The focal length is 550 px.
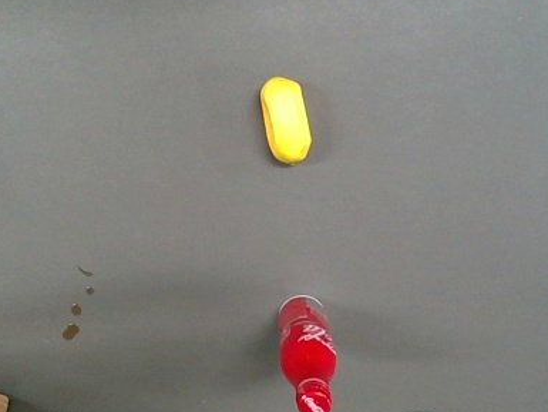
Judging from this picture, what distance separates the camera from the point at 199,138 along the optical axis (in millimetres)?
573

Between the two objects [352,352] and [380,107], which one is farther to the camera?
[352,352]

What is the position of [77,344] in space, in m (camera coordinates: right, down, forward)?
(-0.222, 0.156, 0.610)

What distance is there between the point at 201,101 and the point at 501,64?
1.014 feet

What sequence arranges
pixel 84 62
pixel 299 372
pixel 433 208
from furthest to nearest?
pixel 433 208
pixel 84 62
pixel 299 372

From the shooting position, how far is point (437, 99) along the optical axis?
0.572 meters

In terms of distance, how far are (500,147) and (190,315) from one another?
1.250ft

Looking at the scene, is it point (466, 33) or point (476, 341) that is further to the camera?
point (476, 341)

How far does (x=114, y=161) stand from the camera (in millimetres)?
575

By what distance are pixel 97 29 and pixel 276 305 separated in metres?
0.342

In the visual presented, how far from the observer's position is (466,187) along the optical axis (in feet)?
1.934

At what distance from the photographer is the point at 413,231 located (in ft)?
1.957

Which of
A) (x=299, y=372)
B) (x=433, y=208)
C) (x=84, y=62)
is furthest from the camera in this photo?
(x=433, y=208)

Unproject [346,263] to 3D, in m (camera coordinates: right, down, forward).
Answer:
(0.080, 0.063, 0.601)

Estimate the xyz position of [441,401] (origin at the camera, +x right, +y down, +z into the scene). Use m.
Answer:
(0.198, 0.230, 0.634)

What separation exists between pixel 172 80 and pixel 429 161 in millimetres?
279

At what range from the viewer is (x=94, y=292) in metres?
0.600

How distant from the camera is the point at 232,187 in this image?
1.912 ft

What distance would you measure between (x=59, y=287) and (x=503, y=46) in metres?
0.533

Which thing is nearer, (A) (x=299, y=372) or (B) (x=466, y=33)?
(A) (x=299, y=372)

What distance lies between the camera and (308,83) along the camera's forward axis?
1.855 feet

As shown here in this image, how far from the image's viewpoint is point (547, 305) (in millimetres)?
616

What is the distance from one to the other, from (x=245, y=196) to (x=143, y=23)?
200mm
